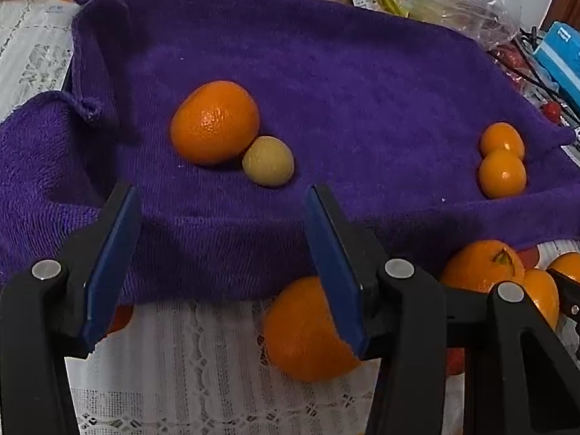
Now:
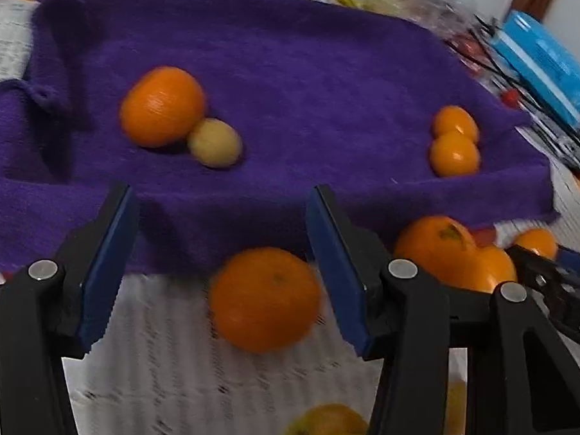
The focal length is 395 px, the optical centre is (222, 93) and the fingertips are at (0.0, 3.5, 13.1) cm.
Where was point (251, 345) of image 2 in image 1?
[301, 373]
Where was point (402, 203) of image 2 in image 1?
[451, 225]
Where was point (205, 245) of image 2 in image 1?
[257, 268]
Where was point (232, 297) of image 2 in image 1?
[287, 326]
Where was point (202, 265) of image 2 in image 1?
[253, 288]
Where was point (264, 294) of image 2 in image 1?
[314, 319]
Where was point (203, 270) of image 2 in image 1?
[255, 294]
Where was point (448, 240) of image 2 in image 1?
[498, 265]
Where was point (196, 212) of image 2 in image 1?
[248, 232]
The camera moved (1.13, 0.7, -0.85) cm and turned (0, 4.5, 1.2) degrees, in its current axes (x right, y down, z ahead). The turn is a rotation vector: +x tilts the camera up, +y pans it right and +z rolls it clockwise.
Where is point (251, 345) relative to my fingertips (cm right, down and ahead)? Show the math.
Match in image 1: (301, 373)
Lens distortion: too large to triangulate
Depth by eye ≈ 11.7 cm
Right of the camera ≈ 1.0 cm
Down from the camera ≈ 8.8 cm
Offset = (right, down, depth) − fingertips = (1.0, 8.8, 11.7) − (0.0, 3.5, 13.1) = (1.0, 5.3, -1.4) cm
Between the fingers? no
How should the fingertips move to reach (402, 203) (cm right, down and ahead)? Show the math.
Match in image 1: (451, 225)
Lens distortion: too large to triangulate
Depth by eye ≈ 16.4 cm
Right of the camera ≈ 8.3 cm
Down from the camera ≈ 5.1 cm
Offset = (right, down, depth) − fingertips = (8.3, 5.1, 16.4) − (0.0, 3.5, 13.1) = (8.3, 1.6, 3.3) cm
Between the fingers? no
